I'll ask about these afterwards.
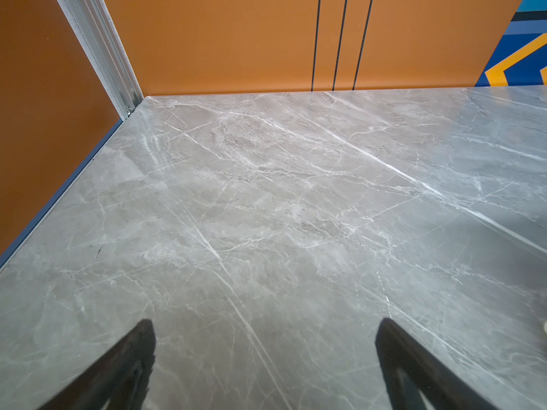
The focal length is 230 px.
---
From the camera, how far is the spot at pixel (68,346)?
About 152 mm
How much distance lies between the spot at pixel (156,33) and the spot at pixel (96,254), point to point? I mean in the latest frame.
About 341 mm
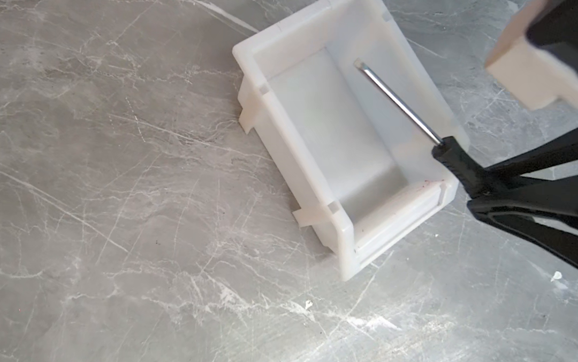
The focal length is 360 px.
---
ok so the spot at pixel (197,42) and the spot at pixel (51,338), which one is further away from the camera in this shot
The spot at pixel (197,42)
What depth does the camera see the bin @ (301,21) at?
About 262 mm
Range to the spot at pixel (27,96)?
About 277 mm
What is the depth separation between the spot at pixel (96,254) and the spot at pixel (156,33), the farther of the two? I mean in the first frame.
About 164 mm
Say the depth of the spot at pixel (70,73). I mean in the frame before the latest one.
About 317 mm
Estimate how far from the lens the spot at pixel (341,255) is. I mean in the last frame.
About 261 mm
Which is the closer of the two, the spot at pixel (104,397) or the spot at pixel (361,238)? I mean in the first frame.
The spot at pixel (104,397)
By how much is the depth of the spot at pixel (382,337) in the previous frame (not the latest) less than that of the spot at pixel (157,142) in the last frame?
202 mm
